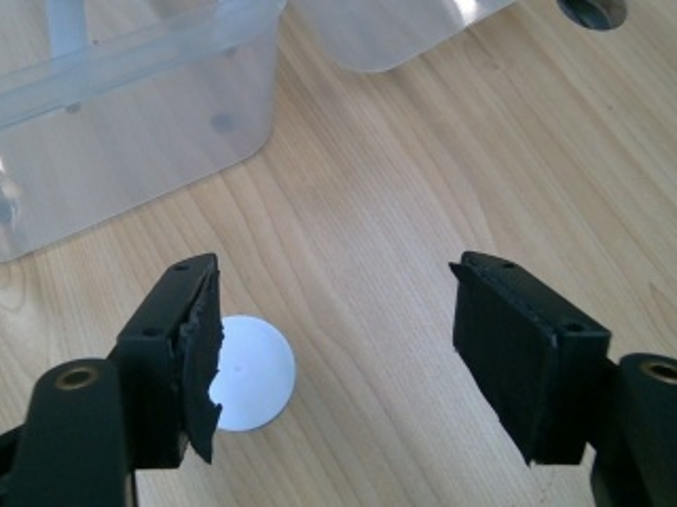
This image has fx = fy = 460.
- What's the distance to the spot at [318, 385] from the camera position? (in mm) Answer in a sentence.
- From the lens, the spot at [318, 385] is about 214 millimetres away.
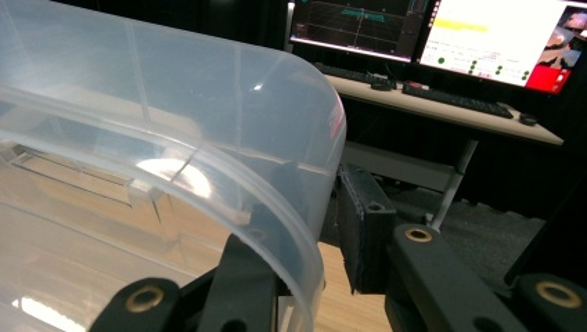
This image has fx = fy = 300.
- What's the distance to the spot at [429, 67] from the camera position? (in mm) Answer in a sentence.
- From the lens, the spot at [429, 67] is about 1416 millimetres away.
